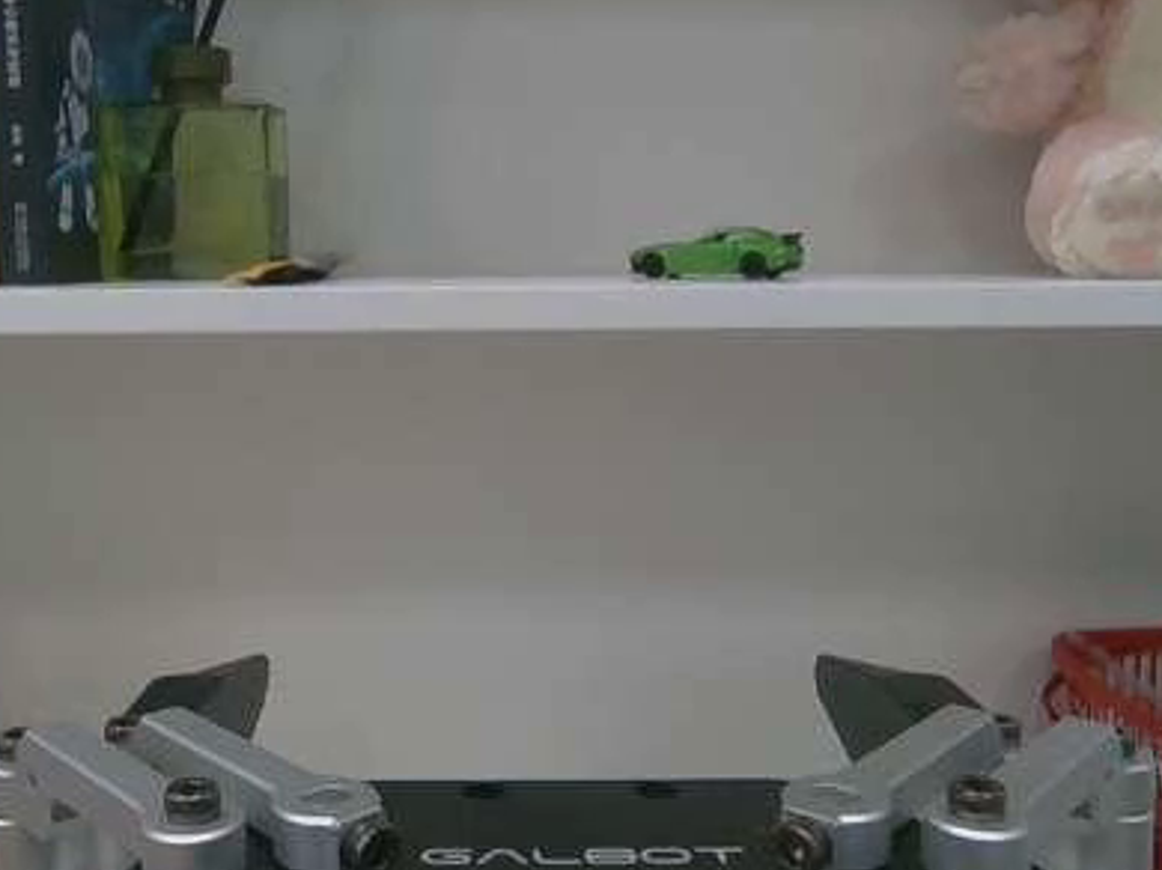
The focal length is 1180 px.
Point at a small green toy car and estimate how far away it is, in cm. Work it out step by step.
Pixel: (740, 251)
Endpoints: (633, 253), (802, 253)
Span in pixels = 802 − 633 = 169 px
Real span ≈ 7.9 cm
Distance = focal length × real span / span in pixels = 1180 × 7.9 / 169 = 55.2 cm
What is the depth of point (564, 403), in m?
0.730
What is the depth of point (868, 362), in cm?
72.8
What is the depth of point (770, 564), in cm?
74.6
